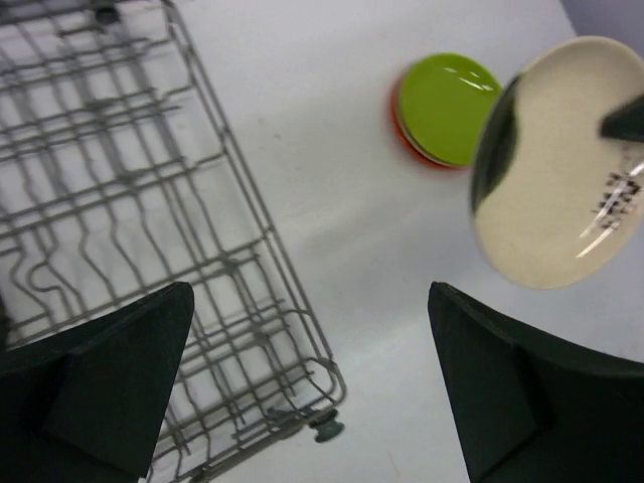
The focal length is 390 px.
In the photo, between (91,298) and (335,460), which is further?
(335,460)

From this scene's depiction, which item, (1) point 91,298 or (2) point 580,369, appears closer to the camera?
(2) point 580,369

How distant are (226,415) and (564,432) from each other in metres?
0.39

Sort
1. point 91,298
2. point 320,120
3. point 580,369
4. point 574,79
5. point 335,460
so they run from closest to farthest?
point 580,369 → point 574,79 → point 91,298 → point 335,460 → point 320,120

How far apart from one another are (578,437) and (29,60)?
1.732 ft

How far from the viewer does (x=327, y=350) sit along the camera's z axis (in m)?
0.41

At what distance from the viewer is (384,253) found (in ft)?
1.56

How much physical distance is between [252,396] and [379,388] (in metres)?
0.15

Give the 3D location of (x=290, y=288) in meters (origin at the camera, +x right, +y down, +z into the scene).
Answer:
(-0.038, 0.046, 0.438)

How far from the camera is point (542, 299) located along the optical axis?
527 millimetres

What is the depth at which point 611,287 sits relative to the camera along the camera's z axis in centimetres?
56.0

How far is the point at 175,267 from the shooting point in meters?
0.41

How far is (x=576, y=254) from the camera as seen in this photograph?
0.852ft

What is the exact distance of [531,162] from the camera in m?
0.24

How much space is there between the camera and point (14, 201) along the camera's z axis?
37.8 cm

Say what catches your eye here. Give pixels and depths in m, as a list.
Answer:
- orange plate (404,138): 0.486 m

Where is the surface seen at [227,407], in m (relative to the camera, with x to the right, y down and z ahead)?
(-0.100, 0.165, 0.402)

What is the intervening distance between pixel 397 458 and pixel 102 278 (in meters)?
0.38
